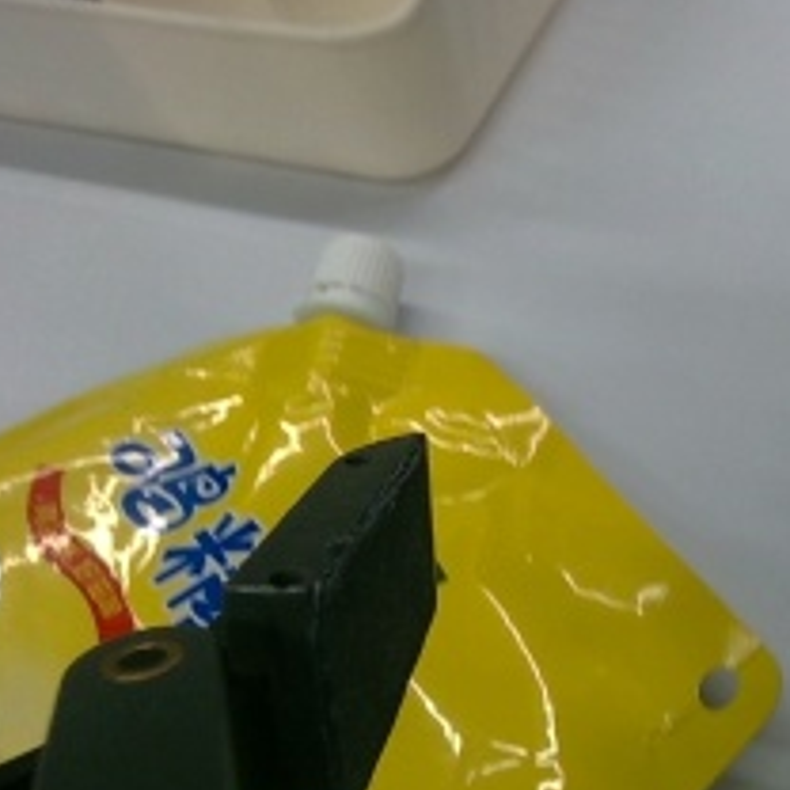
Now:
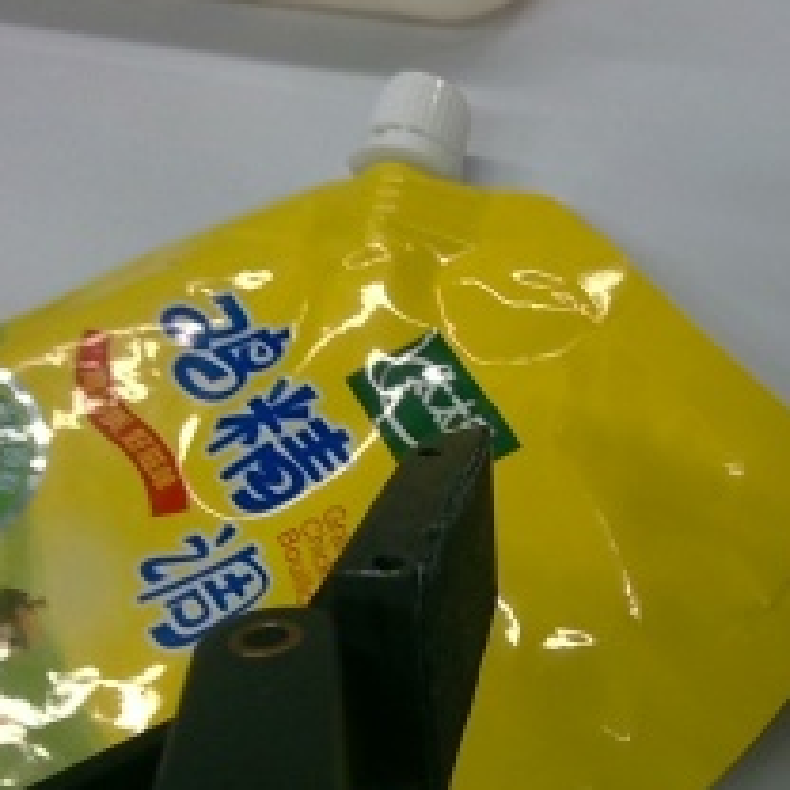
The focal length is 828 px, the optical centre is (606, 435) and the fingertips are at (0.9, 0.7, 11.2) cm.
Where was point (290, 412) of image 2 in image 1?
[236, 544]
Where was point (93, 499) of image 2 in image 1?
[41, 630]
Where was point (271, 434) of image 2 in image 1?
[217, 566]
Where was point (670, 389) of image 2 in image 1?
[581, 531]
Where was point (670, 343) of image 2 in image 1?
[581, 490]
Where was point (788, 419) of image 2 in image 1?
[686, 574]
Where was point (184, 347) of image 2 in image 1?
[133, 481]
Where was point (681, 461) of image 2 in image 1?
[592, 598]
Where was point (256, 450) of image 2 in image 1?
[202, 580]
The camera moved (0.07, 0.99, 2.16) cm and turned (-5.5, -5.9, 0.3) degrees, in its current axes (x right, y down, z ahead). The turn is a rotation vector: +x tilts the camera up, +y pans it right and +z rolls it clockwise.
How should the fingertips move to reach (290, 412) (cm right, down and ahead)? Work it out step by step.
Same point in image 1: (236, 544)
Lens distortion: small
Corrected for the turn = (236, 544) rotated by (5.5, 5.9, -0.3) degrees = (337, 463)
Shift in y = 463 − 412 = 51 px
Pixels from centre = 463 − 435 = 28 px
Depth = (focal length × move down − pixels from centre × move ahead) / shift = (828 × 0.99 − 28 × 2.16) / 51 = (819.72 − 60.48) / 51 = 759.24 / 51 = 14.9 cm
Right of the camera = (x − centre x) × depth / focal length = (290 − 606) × 14.9 / 828 = -5.7 cm
Down from the camera = (y − centre y) × depth / focal length = (412 − 435) × 14.9 / 828 = -0.4 cm
From the fingertips = (right, down, depth) − fingertips = (-5.7, -0.4, 14.9) − (0.9, 0.7, 11.2) = (-6.6, -1.1, 3.7) cm
Between the fingers? no
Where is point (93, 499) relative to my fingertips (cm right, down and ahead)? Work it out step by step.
Same point in image 1: (41, 630)
Lens distortion: small
Corrected for the turn = (41, 630) rotated by (5.5, 5.9, -0.3) degrees = (167, 541)
Shift in x = 167 − 93 = 74 px
Pixels from centre = 167 − 606 = -439 px
Depth = (focal length × move right − pixels from centre × move ahead) / shift = (828 × 0.07 − (-439) × 2.16) / 74 = (57.96 − (-948.24)) / 74 = 1006.2 / 74 = 13.6 cm
Right of the camera = (x − centre x) × depth / focal length = (93 − 606) × 13.6 / 828 = -8.4 cm
Down from the camera = (y − centre y) × depth / focal length = (499 − 435) × 13.6 / 828 = 1.1 cm
From the fingertips = (right, down, depth) − fingertips = (-8.4, 1.1, 13.6) − (0.9, 0.7, 11.2) = (-9.3, 0.4, 2.4) cm
Between the fingers? no
